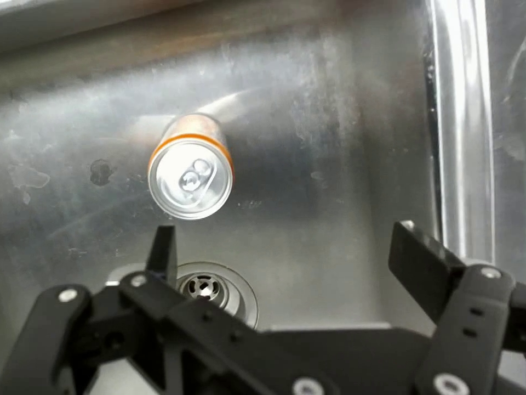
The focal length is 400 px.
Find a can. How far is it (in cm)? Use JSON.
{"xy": [190, 163], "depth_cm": 24.8}
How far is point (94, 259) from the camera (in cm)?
38.2
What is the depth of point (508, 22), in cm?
20.1
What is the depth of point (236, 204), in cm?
36.3
